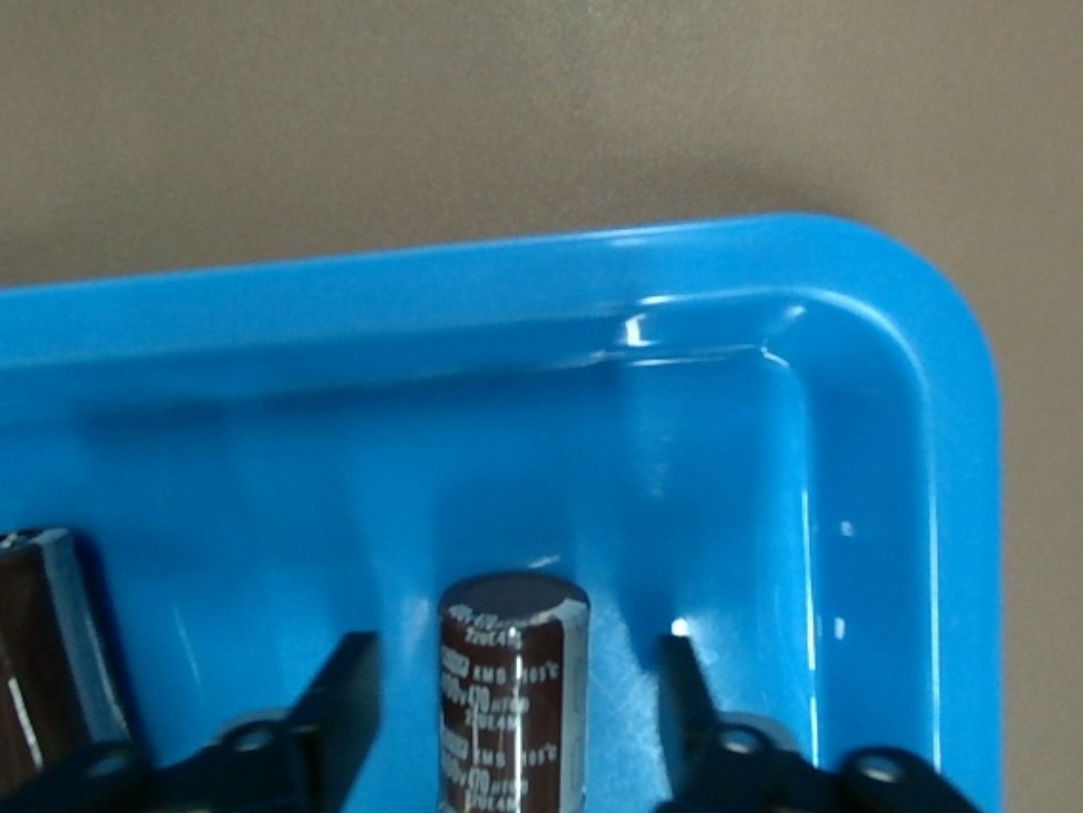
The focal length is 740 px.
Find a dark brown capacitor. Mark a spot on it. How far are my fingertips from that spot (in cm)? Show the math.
Where the fingertips would meet: pixel (516, 694), depth ≈ 16.4 cm
Dark brown capacitor: pixel (509, 714), depth ≈ 13.3 cm
Forward = object depth - fingertip depth = 13.3 - 16.4 = -3.1 cm
Right of the fingertips ≈ 0.1 cm
Down from the fingertips ≈ -0.8 cm
Distance = √(forward² + right² + down²) = √((-3.1)² + 0.1² + (-0.8)²) = 3.2 cm
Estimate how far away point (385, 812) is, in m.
0.168
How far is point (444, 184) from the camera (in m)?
0.150
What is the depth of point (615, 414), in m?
0.154
